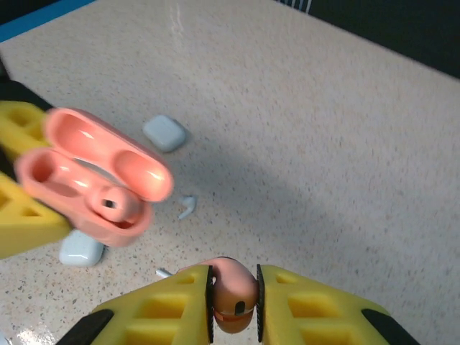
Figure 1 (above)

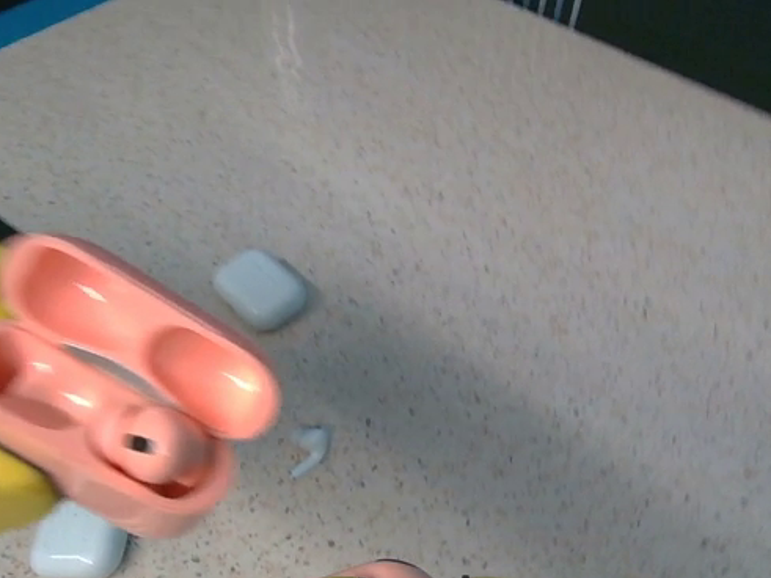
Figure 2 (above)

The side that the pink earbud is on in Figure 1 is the left.
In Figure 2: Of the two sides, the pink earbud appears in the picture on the left.
